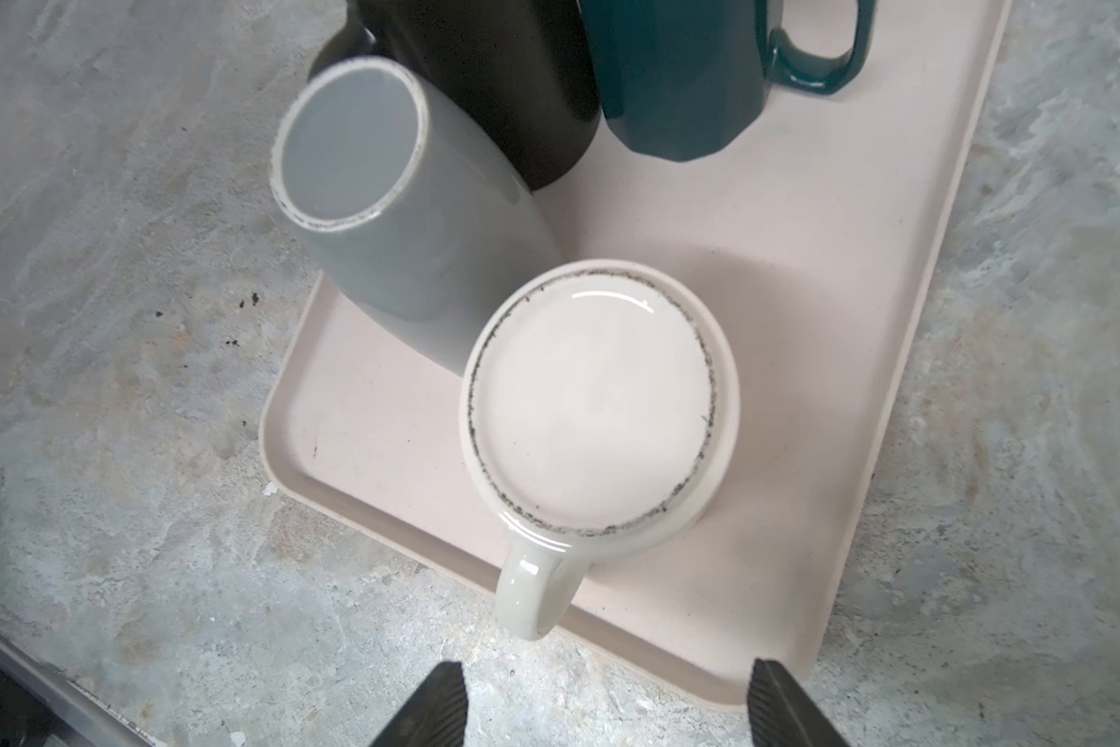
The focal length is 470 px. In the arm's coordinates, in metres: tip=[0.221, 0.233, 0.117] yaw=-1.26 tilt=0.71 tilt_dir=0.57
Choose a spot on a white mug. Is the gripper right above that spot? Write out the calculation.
White mug: pixel (598, 392)
Spot straight below the gripper: (665, 600)
Error right in the picture ≈ -0.010 m
Error up in the picture ≈ 0.062 m
Picture right, in the arm's axes = (cos(yaw), sin(yaw)) = (cos(-1.26), sin(-1.26)) = (0.306, -0.952)
Picture up, in the arm's axes = (-sin(yaw), cos(yaw)) = (0.952, 0.306)
Move = error right · picture right + error up · picture up = -0.010 · (0.306, -0.952) + 0.062 · (0.952, 0.306) = (0.056, 0.028) m
New position = tip + move = (0.221, 0.233) + (0.056, 0.028) = (0.277, 0.261) m
Distance to move = √(0.056² + 0.028²) = 0.063 m
Lined up (within 0.02 m)? 0.063 ≥ 0.02, so no
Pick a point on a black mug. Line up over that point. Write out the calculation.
Black mug: pixel (481, 25)
Spot straight below the gripper: (665, 600)
Error right in the picture ≈ -0.051 m
Error up in the picture ≈ 0.187 m
Picture right, in the arm's axes = (cos(yaw), sin(yaw)) = (cos(-1.26), sin(-1.26)) = (0.306, -0.952)
Picture up, in the arm's axes = (-sin(yaw), cos(yaw)) = (0.952, 0.306)
Move = error right · picture right + error up · picture up = -0.051 · (0.306, -0.952) + 0.187 · (0.952, 0.306) = (0.162, 0.106) m
New position = tip + move = (0.221, 0.233) + (0.162, 0.106) = (0.383, 0.339) m
Distance to move = √(0.162² + 0.106²) = 0.194 m
Lined up to begin with (within 0.02 m)? 0.194 ≥ 0.02, so no
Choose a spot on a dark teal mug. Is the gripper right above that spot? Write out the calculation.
Dark teal mug: pixel (692, 46)
Spot straight below the gripper: (665, 600)
Error right in the picture ≈ 0.021 m
Error up in the picture ≈ 0.192 m
Picture right, in the arm's axes = (cos(yaw), sin(yaw)) = (cos(-1.26), sin(-1.26)) = (0.306, -0.952)
Picture up, in the arm's axes = (-sin(yaw), cos(yaw)) = (0.952, 0.306)
Move = error right · picture right + error up · picture up = 0.021 · (0.306, -0.952) + 0.192 · (0.952, 0.306) = (0.189, 0.039) m
New position = tip + move = (0.221, 0.233) + (0.189, 0.039) = (0.410, 0.272) m
Distance to move = √(0.189² + 0.039²) = 0.193 m
Lined up (within 0.02 m)? 0.193 ≥ 0.02, so no
